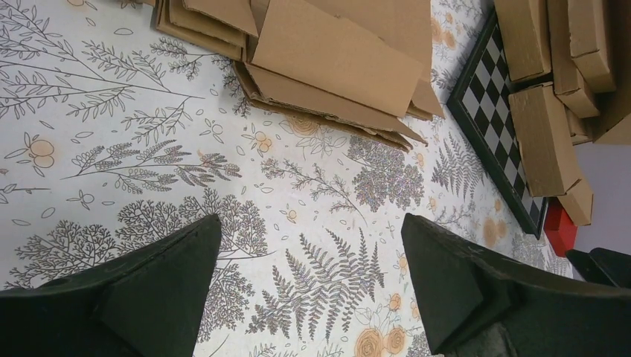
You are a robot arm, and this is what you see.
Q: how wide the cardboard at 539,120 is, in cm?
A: 8.7 cm
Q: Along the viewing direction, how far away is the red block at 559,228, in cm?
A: 61.4 cm
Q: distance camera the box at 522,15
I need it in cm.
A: 51.5 cm
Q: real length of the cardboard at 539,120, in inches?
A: 7.1 in
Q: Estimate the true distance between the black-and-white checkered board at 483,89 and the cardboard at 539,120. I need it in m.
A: 0.117 m
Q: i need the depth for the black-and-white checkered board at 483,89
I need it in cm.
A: 48.5 cm
